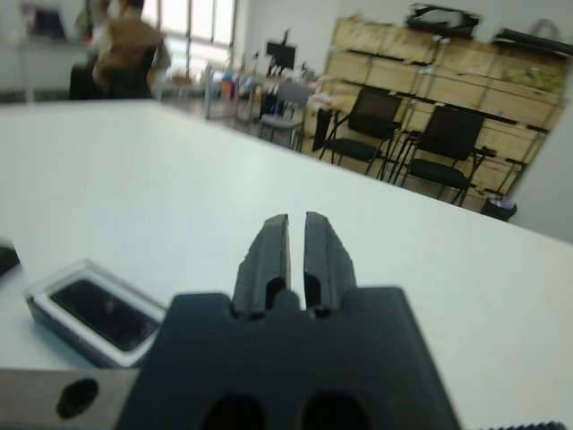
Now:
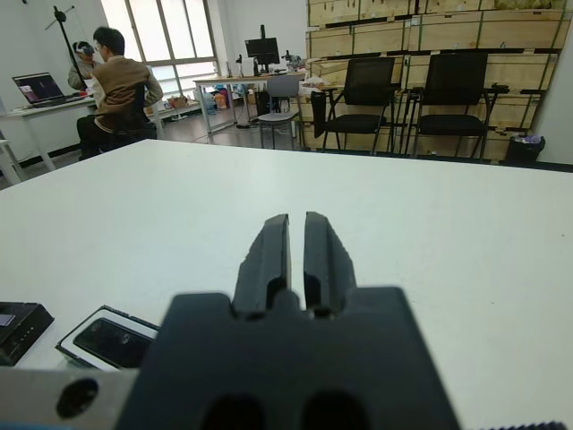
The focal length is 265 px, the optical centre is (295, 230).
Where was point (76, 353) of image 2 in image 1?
[51, 313]
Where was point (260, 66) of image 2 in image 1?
[274, 68]
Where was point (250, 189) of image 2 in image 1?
[255, 182]
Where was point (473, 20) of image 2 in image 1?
[480, 84]
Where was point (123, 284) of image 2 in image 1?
[108, 247]
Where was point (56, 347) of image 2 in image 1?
[28, 301]
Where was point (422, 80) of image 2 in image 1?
[422, 125]
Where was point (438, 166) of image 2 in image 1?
[435, 207]
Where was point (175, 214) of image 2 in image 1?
[174, 187]
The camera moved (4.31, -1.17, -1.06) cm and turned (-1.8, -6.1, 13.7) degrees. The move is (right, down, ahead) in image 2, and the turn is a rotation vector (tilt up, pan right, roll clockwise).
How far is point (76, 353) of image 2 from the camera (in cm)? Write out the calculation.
In image 1: (51, 313)
Lens distortion: small
With the camera's turn undone = (51, 313) rotated by (1.8, 6.1, -13.7) degrees = (123, 345)
Disparity in x = 123 - 76 = 47 px
Pixels from centre = 123 - 295 = -172 px
Depth = (focal length · move right - pixels from centre · move ahead) / disparity = (265 · 4.31 - (-172) · (-1.06)) / 47 = (1142.15 - 182.32) / 47 = 959.83 / 47 = 20.4 cm
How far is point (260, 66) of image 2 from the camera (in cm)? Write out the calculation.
In image 1: (274, 68)
Lens distortion: small
With the camera's turn undone = (274, 68) rotated by (1.8, 6.1, -13.7) degrees = (263, 65)
Disparity in x = 263 - 260 = 3 px, too small to triangulate
Depth by eye ≈ 378.2 cm
